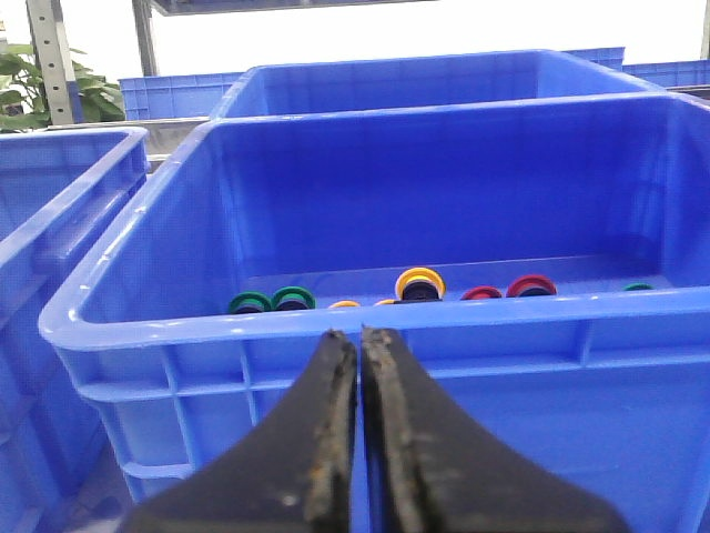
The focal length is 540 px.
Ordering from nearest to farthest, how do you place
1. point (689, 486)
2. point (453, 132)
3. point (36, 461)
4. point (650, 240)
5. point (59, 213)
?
point (689, 486) → point (36, 461) → point (59, 213) → point (453, 132) → point (650, 240)

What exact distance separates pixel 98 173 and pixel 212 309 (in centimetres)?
12.8

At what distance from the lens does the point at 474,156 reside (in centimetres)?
49.9

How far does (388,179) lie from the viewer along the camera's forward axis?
50.6cm

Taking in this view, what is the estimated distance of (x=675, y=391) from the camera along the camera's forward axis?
0.756ft

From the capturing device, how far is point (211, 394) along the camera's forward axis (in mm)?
216

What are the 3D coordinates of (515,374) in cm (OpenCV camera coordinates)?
(6.5, 5.4, 22.3)

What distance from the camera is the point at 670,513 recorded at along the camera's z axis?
0.268 metres

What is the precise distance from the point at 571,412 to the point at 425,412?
180 mm

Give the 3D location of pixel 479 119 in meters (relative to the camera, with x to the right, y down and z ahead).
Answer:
(0.110, -0.108, 0.484)

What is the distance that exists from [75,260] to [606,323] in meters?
0.284

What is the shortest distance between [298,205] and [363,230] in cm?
6.7

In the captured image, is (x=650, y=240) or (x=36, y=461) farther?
(x=650, y=240)

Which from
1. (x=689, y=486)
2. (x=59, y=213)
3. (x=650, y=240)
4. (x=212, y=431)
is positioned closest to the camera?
(x=212, y=431)

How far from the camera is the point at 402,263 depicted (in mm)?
547

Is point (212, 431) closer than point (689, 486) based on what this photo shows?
Yes

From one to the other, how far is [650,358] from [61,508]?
12.12 inches

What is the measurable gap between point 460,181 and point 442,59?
341 millimetres

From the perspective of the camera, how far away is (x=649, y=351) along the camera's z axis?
0.218 metres

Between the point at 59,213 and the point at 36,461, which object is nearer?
the point at 36,461

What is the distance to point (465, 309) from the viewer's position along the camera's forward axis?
0.207 m

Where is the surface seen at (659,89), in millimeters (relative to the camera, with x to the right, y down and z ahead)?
(278, -139, 502)

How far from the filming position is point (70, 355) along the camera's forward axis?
207mm
